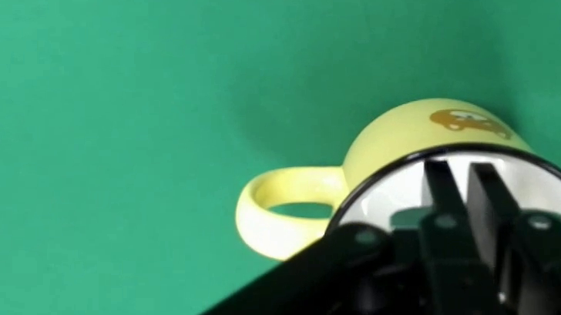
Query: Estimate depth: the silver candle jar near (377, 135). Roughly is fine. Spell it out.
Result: no silver candle jar in this image
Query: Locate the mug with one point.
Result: (403, 132)
